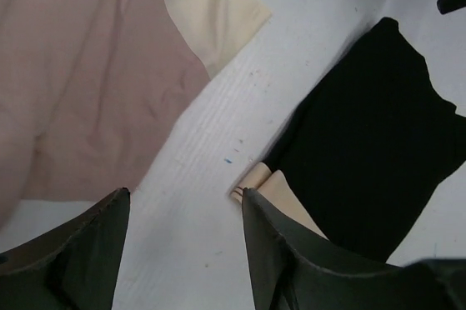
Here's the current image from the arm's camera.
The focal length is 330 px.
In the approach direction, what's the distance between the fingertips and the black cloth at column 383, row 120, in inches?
5.2 inches
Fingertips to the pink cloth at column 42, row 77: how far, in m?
0.102 metres
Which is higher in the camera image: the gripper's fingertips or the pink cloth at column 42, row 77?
The pink cloth at column 42, row 77
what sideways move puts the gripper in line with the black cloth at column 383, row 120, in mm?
Right by 176 millimetres
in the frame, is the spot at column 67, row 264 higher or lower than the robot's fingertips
Lower
